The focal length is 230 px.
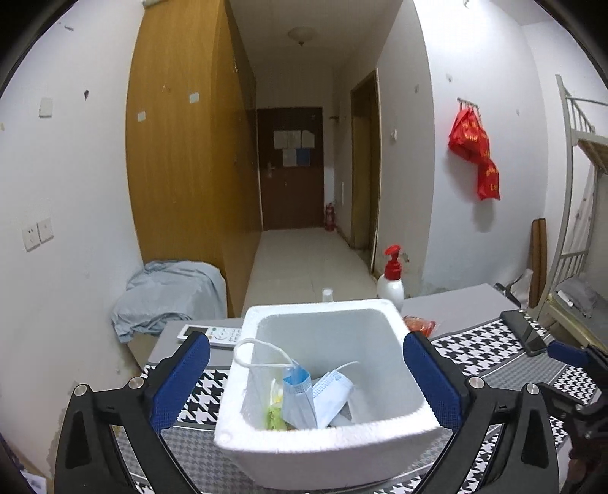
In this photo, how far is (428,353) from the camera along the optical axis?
0.089m

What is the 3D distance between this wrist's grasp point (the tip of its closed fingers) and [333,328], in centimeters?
14.9

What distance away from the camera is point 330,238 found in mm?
3458

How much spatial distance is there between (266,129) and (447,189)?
304.2 centimetres

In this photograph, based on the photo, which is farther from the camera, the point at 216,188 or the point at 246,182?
the point at 246,182

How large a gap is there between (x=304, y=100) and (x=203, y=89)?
277.5 centimetres

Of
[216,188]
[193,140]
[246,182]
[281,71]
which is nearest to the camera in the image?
[193,140]

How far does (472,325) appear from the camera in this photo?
1.406 feet

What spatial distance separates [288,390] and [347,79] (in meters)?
3.277

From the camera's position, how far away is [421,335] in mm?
103

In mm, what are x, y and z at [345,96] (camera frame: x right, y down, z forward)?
(519, -2214, 2473)

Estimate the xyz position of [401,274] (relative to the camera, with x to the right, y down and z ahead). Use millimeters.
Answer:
(749, 76, 1719)

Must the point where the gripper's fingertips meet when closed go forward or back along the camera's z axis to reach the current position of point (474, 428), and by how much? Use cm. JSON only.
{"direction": "back", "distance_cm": 8.6}

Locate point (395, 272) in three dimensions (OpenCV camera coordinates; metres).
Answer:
(0.139, 0.013, 0.346)

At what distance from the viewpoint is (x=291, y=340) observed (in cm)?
27.4

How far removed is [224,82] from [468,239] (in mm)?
2020

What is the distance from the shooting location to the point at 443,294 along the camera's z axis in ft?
1.841

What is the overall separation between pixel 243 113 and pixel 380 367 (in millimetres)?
2589

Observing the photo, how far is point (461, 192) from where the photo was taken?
1.209 metres

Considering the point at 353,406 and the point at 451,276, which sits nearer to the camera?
the point at 353,406

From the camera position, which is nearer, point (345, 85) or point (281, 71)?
point (345, 85)

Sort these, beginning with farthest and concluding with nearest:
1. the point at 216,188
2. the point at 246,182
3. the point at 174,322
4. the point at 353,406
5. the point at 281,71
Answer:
the point at 281,71 → the point at 246,182 → the point at 216,188 → the point at 174,322 → the point at 353,406

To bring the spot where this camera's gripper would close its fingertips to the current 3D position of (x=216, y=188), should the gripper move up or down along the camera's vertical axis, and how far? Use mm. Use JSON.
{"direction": "up", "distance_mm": 482}

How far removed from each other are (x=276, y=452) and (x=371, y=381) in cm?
18.9

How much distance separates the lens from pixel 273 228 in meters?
3.916

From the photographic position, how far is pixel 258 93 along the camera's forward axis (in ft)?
9.728

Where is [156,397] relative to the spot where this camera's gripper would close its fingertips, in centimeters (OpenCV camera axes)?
(-5.3, 1.3, -6.9)
